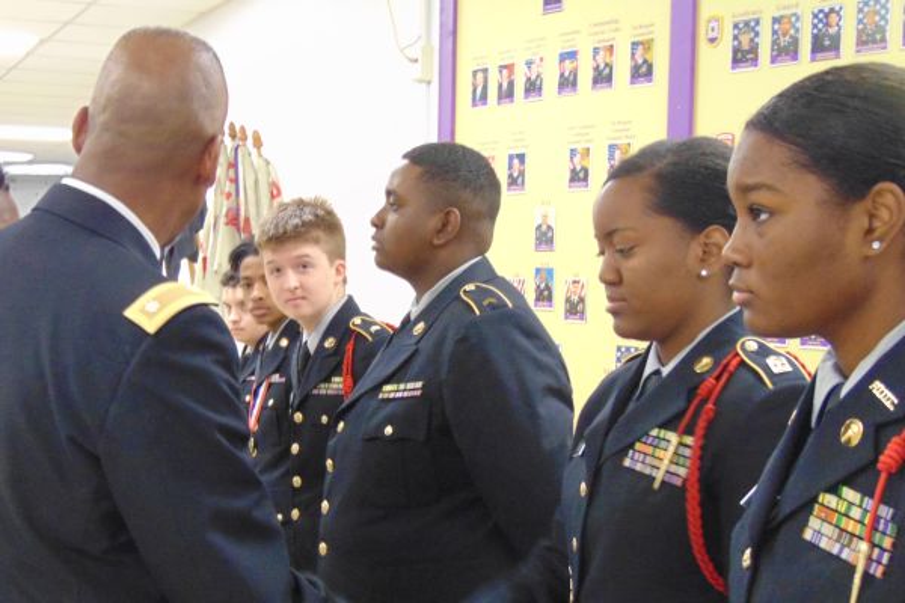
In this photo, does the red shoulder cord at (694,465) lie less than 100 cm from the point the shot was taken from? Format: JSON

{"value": false}

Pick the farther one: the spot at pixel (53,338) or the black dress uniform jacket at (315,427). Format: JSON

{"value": "black dress uniform jacket at (315,427)"}

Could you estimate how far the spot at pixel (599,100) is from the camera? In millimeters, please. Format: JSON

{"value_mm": 4428}

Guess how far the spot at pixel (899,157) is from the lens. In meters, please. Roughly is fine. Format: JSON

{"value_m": 1.99}

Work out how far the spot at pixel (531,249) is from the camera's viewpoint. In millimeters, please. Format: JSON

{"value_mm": 4725}

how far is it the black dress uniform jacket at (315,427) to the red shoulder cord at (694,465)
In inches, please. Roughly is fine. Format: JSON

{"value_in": 60}

